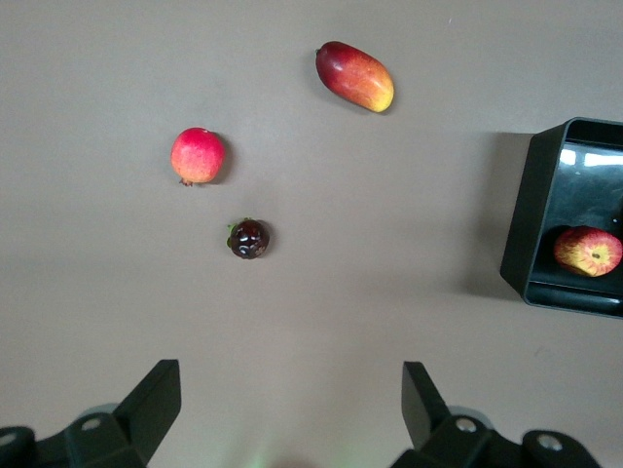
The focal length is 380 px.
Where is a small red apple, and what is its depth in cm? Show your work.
Location: (587, 251)
Edge pixels: (582, 274), (594, 227)
Apparent span = √((594 - 582)² + (274 - 227)²) = 49 px
Physical span ≈ 6.7 cm
Distance from the camera = focal length × physical span / apparent span = 380 × 6.7 / 49 = 52.0 cm
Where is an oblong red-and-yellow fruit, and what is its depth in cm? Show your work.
Location: (347, 70)
Edge pixels: (317, 56), (393, 95)
Apparent span = √((393 - 317)² + (95 - 56)²) = 85 px
Physical span ≈ 11.7 cm
Distance from the camera = focal length × physical span / apparent span = 380 × 11.7 / 85 = 52.3 cm
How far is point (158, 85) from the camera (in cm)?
57.6
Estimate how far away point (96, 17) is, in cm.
56.4
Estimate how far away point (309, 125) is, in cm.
57.1
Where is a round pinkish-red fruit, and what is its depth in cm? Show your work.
Location: (198, 151)
Edge pixels: (183, 183), (209, 131)
Apparent span = √((209 - 183)² + (183 - 131)²) = 58 px
Physical span ≈ 8.4 cm
Distance from the camera = focal length × physical span / apparent span = 380 × 8.4 / 58 = 55.0 cm
